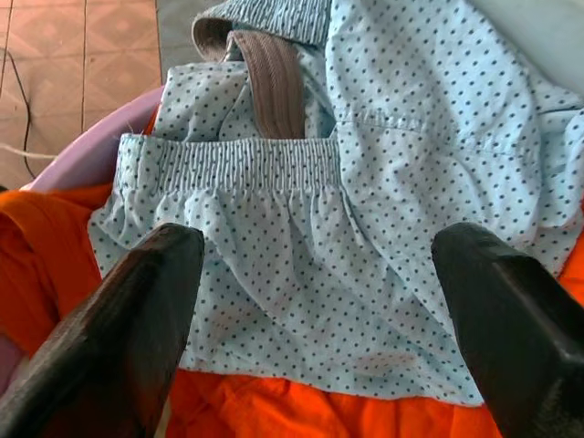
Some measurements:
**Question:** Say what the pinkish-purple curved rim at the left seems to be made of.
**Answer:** It seems to be made of plastic.

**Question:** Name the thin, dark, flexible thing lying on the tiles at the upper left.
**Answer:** a cable or cord

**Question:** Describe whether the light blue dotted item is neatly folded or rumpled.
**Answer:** It is rumpled and loosely spread out.

**Question:** How far is it from the spot at x=158, y=130 over to the light blue dotted cloth near x=366, y=229? Measure in millimeters.
**Answer:** about 121 mm

